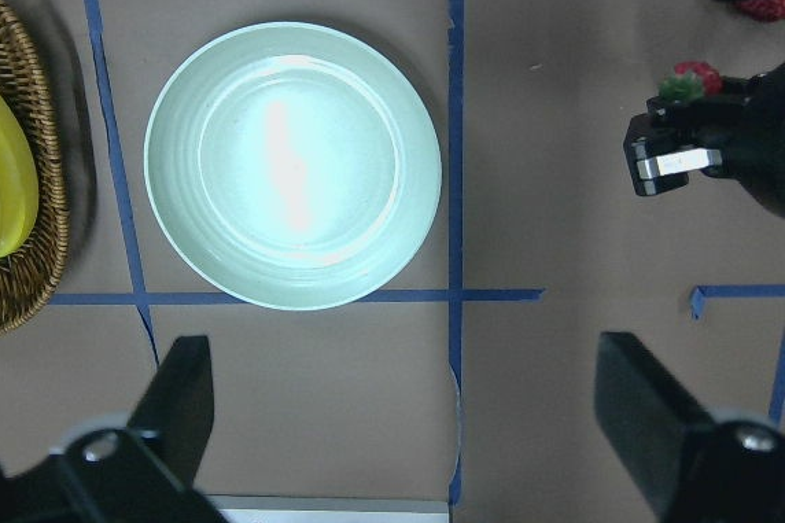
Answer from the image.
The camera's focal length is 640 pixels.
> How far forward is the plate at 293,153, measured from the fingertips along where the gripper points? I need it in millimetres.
282 millimetres
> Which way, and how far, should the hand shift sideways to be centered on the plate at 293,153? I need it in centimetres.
left: 6.1 centimetres
